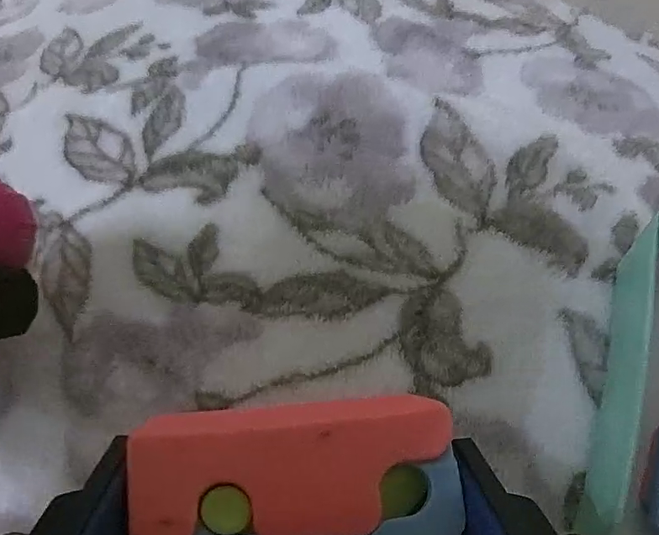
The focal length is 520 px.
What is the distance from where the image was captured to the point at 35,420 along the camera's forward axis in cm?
13.1

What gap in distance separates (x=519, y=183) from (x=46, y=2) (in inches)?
12.15

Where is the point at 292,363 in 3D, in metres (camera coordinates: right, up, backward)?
(-0.010, -0.027, -0.145)

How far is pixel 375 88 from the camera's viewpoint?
0.208 m

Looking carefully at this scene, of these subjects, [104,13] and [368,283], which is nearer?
[368,283]

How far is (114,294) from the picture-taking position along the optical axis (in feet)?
0.510

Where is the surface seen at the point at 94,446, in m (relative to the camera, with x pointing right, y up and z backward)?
(-0.066, -0.050, -0.129)

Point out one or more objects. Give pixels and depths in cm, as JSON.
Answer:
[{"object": "blanket", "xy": [279, 186], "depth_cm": 18.0}, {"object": "coral-and-blue block", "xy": [292, 506], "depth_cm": 9.5}, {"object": "teal box", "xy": [628, 354], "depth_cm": 12.6}]

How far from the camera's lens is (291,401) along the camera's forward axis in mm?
138

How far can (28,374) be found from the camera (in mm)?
140

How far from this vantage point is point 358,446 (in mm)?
101

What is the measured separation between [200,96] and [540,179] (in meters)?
0.142

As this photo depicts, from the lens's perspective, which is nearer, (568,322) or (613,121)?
(568,322)

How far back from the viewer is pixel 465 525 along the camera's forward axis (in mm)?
94

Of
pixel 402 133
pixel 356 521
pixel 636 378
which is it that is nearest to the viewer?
pixel 356 521

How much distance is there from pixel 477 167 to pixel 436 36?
0.092 metres

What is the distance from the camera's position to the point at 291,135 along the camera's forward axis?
194mm

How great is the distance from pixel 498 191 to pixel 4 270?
0.531 ft
